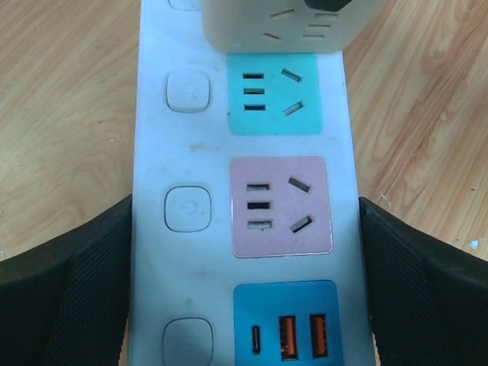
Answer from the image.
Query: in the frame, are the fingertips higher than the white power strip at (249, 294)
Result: yes
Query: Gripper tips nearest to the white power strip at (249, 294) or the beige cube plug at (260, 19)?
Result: white power strip
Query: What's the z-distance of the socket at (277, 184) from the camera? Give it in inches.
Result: 5.2
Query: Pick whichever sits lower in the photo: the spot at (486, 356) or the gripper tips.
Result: the spot at (486, 356)
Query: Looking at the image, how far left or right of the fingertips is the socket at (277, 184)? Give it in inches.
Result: right 0.3
